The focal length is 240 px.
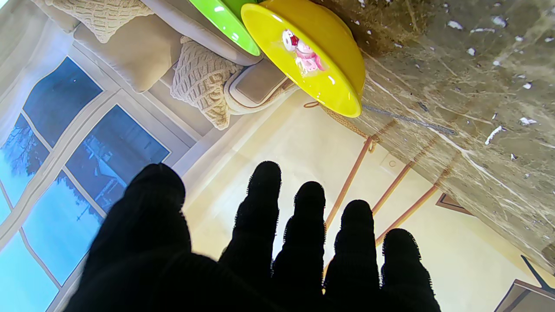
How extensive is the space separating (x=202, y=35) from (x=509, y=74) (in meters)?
0.666

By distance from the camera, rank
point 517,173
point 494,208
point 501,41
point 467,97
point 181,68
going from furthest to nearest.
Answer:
point 181,68, point 494,208, point 517,173, point 467,97, point 501,41

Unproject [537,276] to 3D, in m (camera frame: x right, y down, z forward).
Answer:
(0.510, 0.234, 0.458)

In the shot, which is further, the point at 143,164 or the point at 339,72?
the point at 143,164

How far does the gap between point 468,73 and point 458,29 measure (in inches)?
1.42

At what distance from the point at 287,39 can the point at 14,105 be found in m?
0.889

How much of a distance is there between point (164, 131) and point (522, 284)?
2.786 feet

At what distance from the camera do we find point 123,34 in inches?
26.49

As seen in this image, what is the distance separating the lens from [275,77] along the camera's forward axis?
0.608 metres

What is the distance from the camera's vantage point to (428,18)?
140 millimetres

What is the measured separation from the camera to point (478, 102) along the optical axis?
0.563 ft

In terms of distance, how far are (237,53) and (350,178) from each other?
16.73 inches

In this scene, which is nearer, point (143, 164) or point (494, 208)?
point (494, 208)

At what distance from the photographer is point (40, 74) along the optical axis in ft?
2.213

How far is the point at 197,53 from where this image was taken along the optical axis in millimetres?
639

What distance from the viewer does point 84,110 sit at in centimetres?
62.4

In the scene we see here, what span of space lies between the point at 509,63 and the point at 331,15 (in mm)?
124

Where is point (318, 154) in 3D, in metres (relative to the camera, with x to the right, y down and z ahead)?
(0.093, -0.014, 0.582)

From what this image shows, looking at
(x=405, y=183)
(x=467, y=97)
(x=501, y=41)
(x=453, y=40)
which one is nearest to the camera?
(x=501, y=41)

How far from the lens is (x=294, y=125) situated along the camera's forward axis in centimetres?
60.2

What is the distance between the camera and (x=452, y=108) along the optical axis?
20.1 centimetres

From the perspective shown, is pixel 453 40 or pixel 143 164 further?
pixel 143 164

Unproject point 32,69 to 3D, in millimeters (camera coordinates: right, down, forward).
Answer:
(-731, -266, 682)
